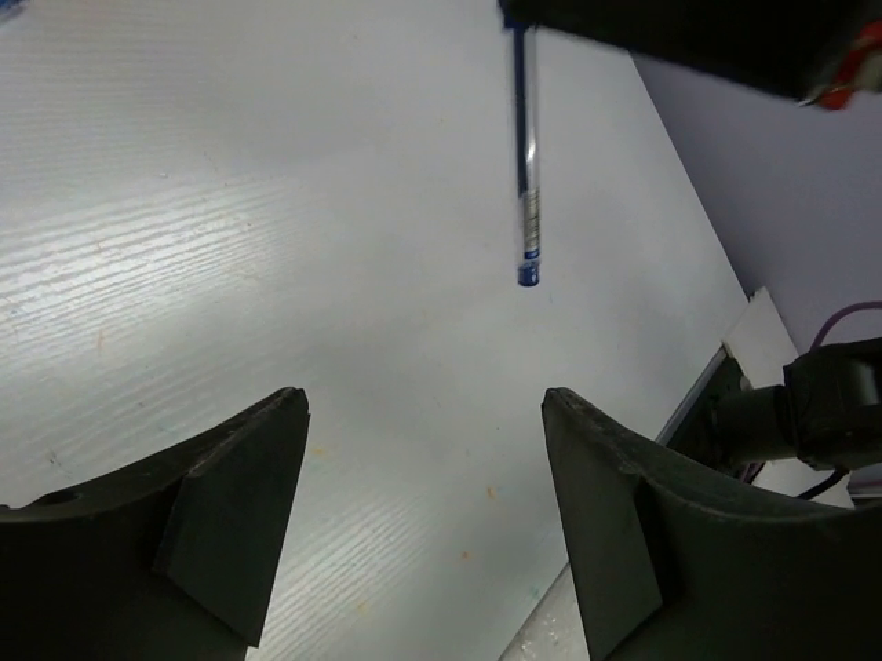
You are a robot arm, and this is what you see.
The axial distance from the jaws to the small blue cap at (528, 274) is 0.061 m.
Relative to the jaws, the side-to-side position of the small blue cap at (528, 274) is 0.037 m right.
